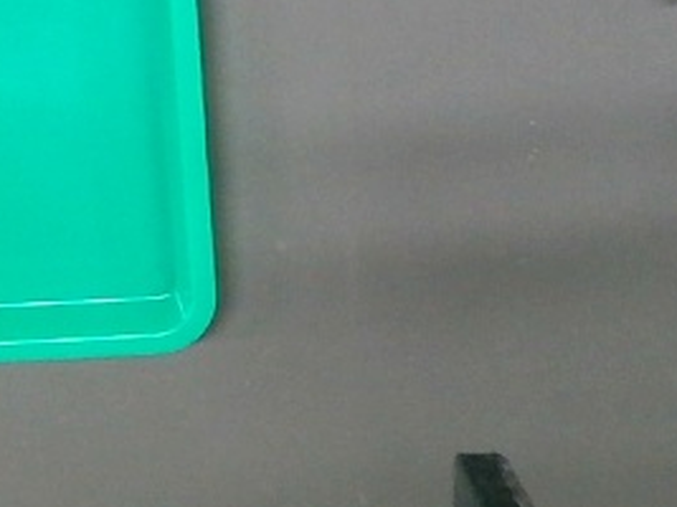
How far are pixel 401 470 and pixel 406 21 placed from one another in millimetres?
292

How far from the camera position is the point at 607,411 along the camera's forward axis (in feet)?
2.177

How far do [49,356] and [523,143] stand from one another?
1.019 ft

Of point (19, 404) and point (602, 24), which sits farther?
point (19, 404)

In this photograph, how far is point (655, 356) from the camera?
653 mm

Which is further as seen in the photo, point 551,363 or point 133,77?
point 551,363

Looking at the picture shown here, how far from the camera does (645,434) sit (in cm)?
67.2

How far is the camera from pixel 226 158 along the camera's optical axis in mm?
578

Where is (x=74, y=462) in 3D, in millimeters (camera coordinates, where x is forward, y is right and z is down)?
(642, -173, 135)

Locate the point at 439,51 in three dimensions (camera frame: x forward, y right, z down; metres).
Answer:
(0.568, 0.058, -0.117)

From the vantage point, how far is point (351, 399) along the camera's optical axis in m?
0.643

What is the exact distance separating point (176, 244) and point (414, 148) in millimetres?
154

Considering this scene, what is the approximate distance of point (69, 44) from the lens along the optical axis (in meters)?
0.543

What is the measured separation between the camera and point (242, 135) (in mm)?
574

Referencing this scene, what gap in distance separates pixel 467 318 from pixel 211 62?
0.226 metres

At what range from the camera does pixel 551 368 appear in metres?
0.649

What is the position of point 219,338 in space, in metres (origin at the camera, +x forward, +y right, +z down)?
(0.619, -0.076, 0.052)

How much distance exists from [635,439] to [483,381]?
0.110 metres

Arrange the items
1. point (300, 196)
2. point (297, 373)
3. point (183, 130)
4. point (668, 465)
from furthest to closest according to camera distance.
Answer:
point (668, 465)
point (297, 373)
point (300, 196)
point (183, 130)

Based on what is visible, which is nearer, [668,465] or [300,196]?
[300,196]

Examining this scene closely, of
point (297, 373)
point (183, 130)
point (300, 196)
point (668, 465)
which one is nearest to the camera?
point (183, 130)

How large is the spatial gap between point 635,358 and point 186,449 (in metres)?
0.291

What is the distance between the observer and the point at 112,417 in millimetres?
632
